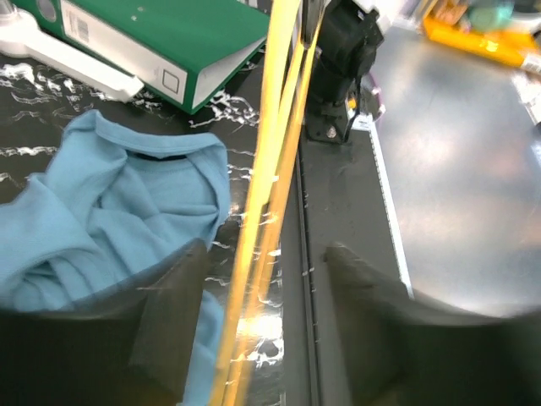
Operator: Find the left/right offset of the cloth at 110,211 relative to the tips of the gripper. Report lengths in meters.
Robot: Left 0.16 meters
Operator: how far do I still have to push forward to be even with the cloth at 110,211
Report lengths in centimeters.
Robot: 13 centimeters
